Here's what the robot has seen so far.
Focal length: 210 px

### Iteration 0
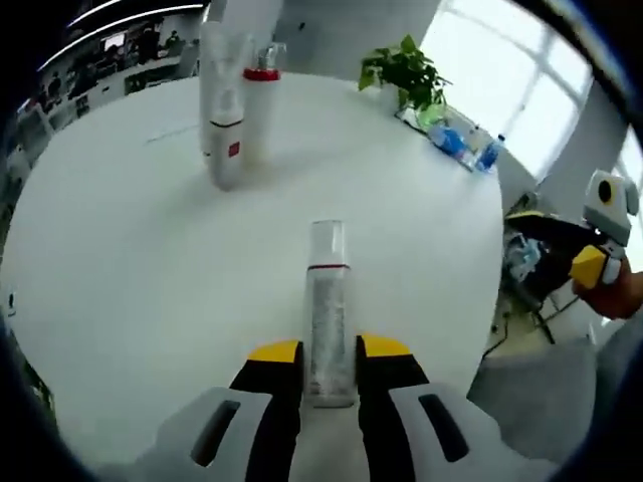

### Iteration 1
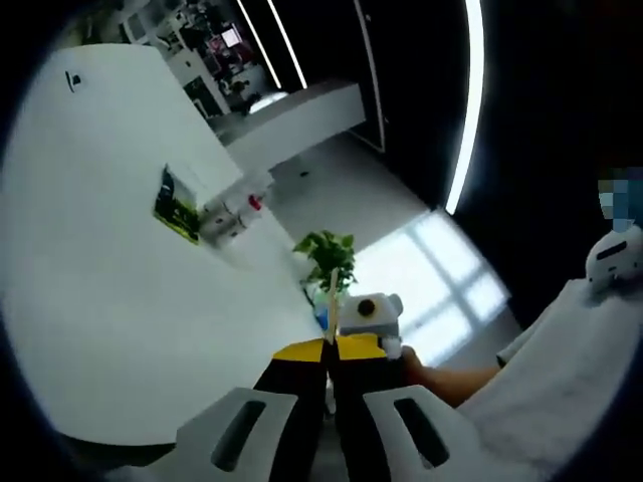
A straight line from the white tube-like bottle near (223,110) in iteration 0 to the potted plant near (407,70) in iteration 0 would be 79.9 centimeters long.
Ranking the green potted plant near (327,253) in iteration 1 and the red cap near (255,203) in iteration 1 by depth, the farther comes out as the green potted plant.
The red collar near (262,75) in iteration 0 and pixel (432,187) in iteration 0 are 37.0 centimeters apart.
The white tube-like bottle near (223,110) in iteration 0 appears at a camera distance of 15.3 centimeters.
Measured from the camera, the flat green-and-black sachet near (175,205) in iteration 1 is 32.0 centimeters away.
